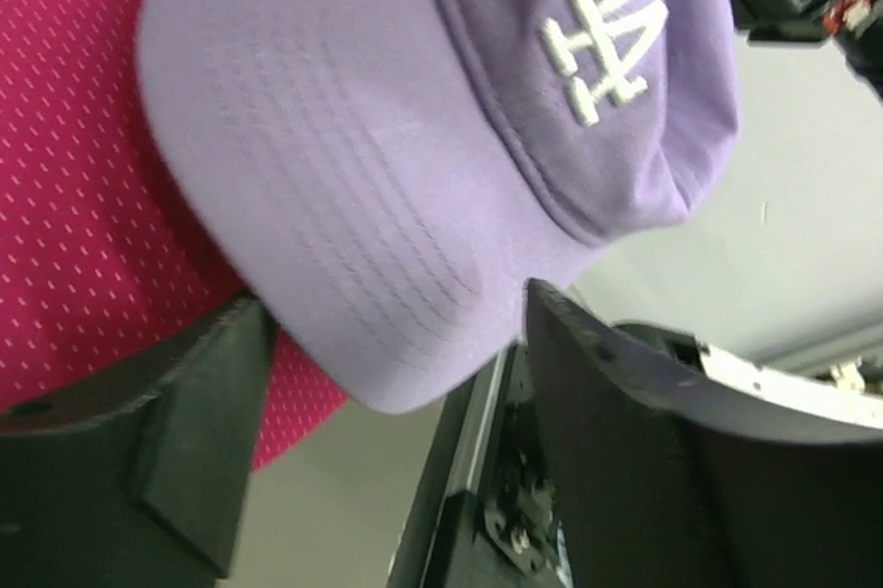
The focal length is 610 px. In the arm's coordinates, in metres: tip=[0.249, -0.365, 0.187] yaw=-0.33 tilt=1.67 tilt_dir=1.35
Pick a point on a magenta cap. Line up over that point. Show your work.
Magenta cap: at (27, 153)
Where the gripper would land: (396, 293)
Error right in the image ≈ -0.082 m
Error up in the image ≈ 0.006 m
Image right, in the arm's axes = (cos(yaw), sin(yaw)) = (cos(-0.33), sin(-0.33)) = (0.946, -0.324)
Image up, in the arm's axes = (-sin(yaw), cos(yaw)) = (0.324, 0.946)
Move = error right × image right + error up × image up = -0.082 × (0.946, -0.324) + 0.006 × (0.324, 0.946) = (-0.076, 0.032) m
Target = tip + move = (0.249, -0.365) + (-0.076, 0.032) = (0.173, -0.333) m
Length of the move = √((-0.076)² + 0.032²) = 0.082 m
Lined up before the move (within 0.02 m)? 0.082 ≥ 0.02, so no
